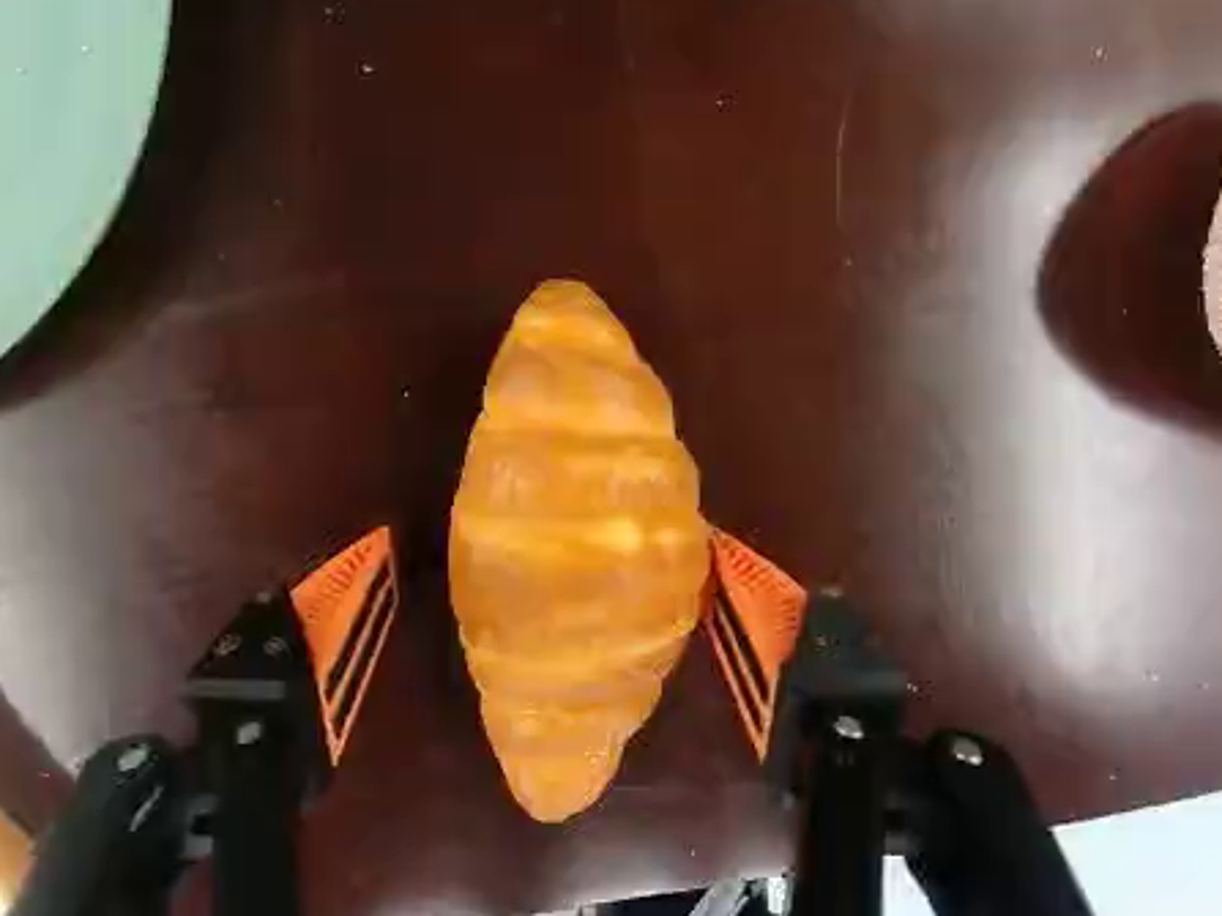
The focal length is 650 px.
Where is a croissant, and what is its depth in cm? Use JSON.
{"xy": [578, 548], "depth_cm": 14.8}
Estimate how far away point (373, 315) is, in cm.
18.2
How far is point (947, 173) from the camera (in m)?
0.178
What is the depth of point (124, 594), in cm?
19.3
